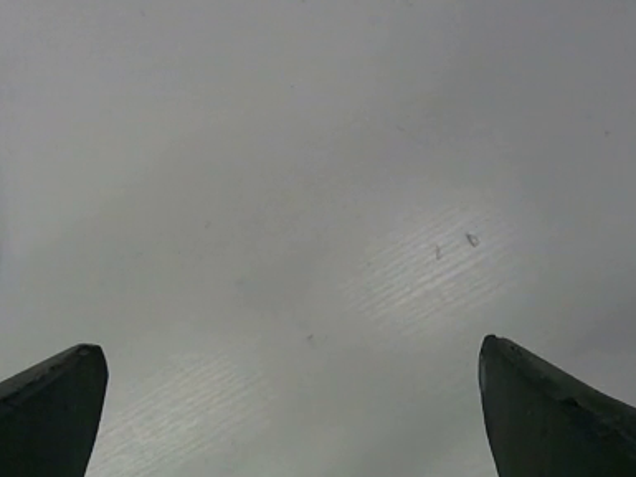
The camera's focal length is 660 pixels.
Input: Which lies at a shorter distance from the camera: the surface at (288, 403) or the surface at (90, 58)?
a. the surface at (90, 58)
b. the surface at (288, 403)
Output: b
Input: What distance is the surface at (607, 109) from the camera at?
a. 0.676 metres
b. 0.325 metres
c. 1.406 metres
d. 2.923 metres
Output: b
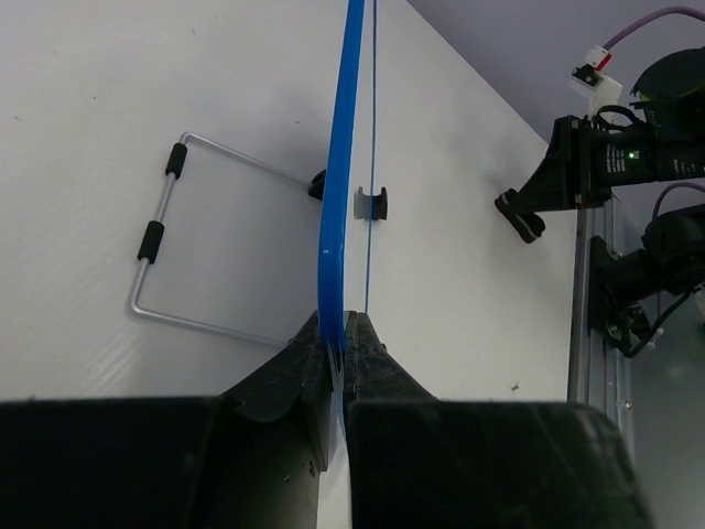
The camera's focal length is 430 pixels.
Input: Which lies at a shorter distance from the camera: the surface at (61, 204) or the surface at (410, 366)?
a. the surface at (61, 204)
b. the surface at (410, 366)
Output: a
Input: What distance is the surface at (318, 18) from the camera at?
a. 0.506 metres
b. 0.877 metres
Output: a
